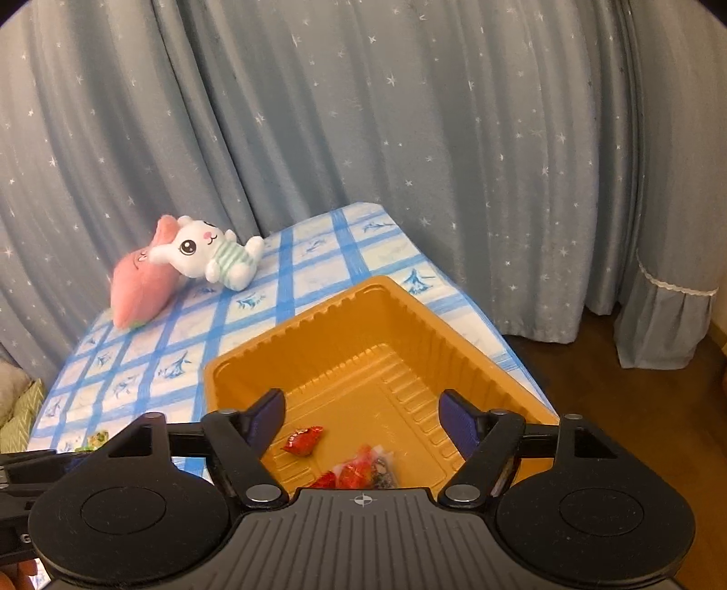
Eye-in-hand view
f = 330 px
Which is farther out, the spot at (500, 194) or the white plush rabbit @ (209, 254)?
spot at (500, 194)
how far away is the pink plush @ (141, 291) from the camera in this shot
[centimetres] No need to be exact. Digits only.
53
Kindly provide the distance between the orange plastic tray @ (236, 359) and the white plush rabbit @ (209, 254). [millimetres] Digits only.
273
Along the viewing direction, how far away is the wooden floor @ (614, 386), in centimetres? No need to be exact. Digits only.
97
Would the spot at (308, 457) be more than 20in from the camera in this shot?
No
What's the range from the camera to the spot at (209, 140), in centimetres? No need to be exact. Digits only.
62
